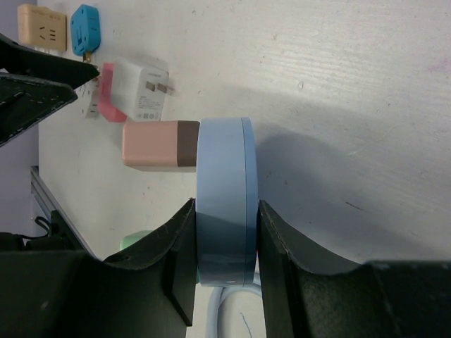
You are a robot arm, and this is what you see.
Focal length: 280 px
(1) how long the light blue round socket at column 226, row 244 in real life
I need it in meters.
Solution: Probably 0.09m.
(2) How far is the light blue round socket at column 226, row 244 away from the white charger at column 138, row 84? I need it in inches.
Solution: They're about 8in apart.
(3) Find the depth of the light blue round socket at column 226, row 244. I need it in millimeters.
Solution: Looks like 124mm.
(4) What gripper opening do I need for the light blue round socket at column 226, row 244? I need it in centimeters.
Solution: I'd put it at 3cm.
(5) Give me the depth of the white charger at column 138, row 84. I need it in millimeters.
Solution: Looks like 258mm.
